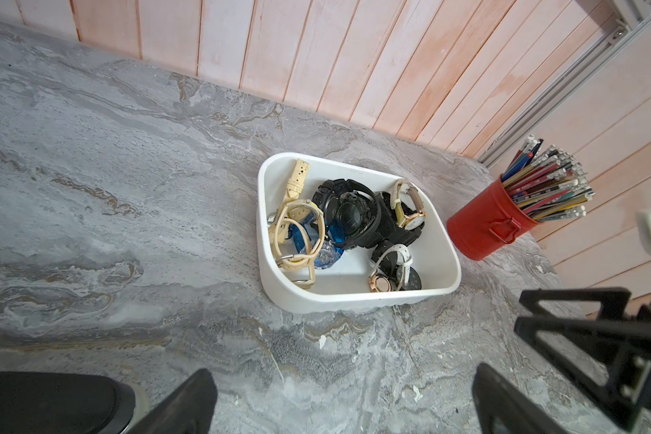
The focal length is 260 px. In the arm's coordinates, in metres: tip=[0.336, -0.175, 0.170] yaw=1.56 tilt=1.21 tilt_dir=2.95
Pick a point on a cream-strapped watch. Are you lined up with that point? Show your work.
Cream-strapped watch: pixel (411, 221)
Where the gripper would land if lowered straight down: (254, 424)
Gap right in the picture: about 0.135 m
Gap up in the picture: about 0.192 m
Picture right, in the arm's axes = (cos(yaw), sin(yaw)) = (cos(1.56), sin(1.56)) = (0.011, 1.000)
Picture up, in the arm's axes = (-sin(yaw), cos(yaw)) = (-1.000, 0.011)
Move = gap right * picture right + gap up * picture up = 0.135 * (0.011, 1.000) + 0.192 * (-1.000, 0.011) = (-0.191, 0.137) m
New position = tip + move = (0.336, -0.175) + (-0.191, 0.137) = (0.145, -0.038) m
Distance to move = sqrt((-0.191)^2 + 0.137^2) = 0.235 m
Lined up (within 0.02 m)? 0.235 >= 0.02, so no
